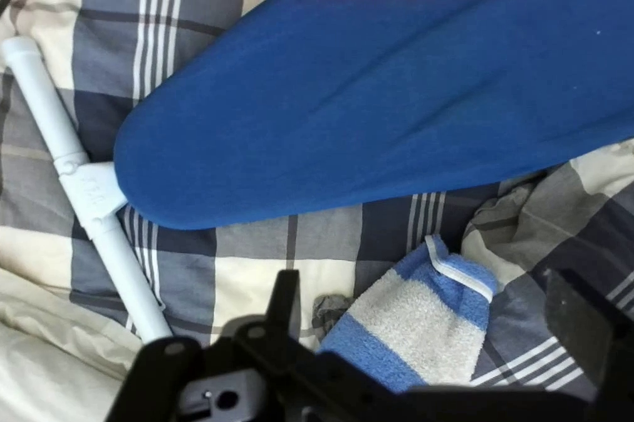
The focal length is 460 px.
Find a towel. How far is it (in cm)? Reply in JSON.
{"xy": [407, 334], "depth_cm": 42.8}
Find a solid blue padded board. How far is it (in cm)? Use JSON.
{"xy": [354, 101], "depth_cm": 43.9}
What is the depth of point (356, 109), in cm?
43.9
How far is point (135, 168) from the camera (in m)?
0.427
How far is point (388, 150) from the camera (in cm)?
44.1
